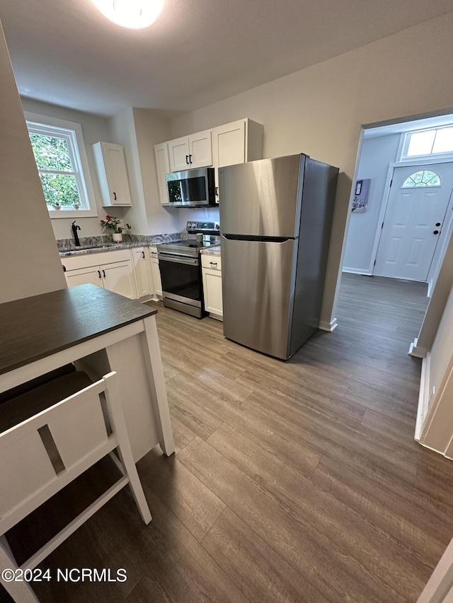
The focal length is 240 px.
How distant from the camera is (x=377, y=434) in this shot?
4.98 feet

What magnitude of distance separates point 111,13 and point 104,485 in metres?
2.70

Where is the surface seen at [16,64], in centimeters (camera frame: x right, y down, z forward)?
(-183, -206, 209)

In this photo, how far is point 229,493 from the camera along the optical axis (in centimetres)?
121

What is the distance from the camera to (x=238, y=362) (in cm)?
226

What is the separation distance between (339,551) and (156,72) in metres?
3.64

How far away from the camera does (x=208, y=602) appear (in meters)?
0.88

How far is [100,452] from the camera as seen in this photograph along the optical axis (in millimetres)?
838

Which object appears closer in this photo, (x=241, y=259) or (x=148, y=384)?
(x=148, y=384)

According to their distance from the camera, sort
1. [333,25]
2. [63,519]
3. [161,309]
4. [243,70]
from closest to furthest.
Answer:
[63,519] < [333,25] < [243,70] < [161,309]

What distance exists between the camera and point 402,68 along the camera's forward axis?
5.96ft

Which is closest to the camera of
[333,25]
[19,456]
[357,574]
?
[19,456]

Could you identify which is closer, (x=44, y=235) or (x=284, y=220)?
(x=44, y=235)

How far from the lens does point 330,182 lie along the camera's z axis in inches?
83.9

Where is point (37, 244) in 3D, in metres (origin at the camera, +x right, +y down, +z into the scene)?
(-1.11, -0.34, 1.42)

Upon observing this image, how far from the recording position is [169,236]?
385 centimetres

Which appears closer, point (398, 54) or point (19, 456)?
point (19, 456)

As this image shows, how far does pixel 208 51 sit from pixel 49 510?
327cm

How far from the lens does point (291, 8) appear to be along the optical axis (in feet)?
5.11

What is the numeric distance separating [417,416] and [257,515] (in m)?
1.27

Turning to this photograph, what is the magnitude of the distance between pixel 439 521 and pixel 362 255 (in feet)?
15.2

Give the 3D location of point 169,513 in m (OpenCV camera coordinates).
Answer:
(-0.27, 1.00, 1.13)

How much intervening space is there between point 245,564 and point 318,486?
493mm
